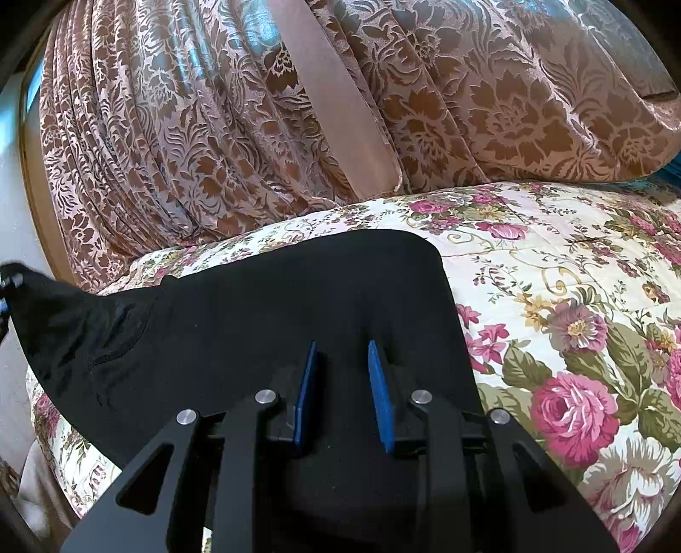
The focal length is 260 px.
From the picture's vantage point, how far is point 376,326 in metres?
0.128

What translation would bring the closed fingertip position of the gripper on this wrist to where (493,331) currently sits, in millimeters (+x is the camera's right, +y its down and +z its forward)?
(98, -7, 18)

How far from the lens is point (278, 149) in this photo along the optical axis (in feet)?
1.452

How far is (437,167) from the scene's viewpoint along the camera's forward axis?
46.0cm

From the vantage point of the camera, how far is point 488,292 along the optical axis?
0.591ft

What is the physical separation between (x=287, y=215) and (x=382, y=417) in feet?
1.834

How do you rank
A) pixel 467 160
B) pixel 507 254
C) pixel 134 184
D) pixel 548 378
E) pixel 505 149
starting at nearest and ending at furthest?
pixel 548 378 → pixel 507 254 → pixel 505 149 → pixel 467 160 → pixel 134 184

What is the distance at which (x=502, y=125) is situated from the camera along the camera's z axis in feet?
1.090

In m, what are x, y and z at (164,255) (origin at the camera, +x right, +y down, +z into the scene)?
(-0.499, -0.087, 0.623)

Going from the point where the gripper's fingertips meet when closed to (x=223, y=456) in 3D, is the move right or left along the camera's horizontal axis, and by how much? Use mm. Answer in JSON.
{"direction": "left", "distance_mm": 31}

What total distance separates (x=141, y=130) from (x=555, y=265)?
0.820 meters

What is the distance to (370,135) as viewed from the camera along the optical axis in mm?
398

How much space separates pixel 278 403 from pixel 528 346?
141 mm

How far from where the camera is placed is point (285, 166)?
46.5cm

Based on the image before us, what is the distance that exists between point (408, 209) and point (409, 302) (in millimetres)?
277

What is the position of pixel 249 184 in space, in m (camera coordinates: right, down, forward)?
(-0.203, -0.224, 0.529)

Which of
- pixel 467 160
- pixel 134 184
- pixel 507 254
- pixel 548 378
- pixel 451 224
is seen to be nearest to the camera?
pixel 548 378

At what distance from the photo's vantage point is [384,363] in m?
0.097

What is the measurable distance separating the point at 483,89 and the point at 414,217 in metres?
0.281

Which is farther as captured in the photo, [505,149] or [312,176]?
[312,176]

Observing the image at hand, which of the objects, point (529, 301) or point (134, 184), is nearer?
point (529, 301)

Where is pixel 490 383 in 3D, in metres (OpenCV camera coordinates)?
(0.078, 0.051, 0.114)

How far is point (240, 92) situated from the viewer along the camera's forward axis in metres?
0.386

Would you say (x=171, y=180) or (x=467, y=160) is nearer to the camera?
(x=467, y=160)

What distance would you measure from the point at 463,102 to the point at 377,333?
18.50 inches

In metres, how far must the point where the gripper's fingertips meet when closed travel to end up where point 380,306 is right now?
0.033

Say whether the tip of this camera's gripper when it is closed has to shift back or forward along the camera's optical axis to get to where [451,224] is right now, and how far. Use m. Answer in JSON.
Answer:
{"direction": "forward", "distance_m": 0.175}
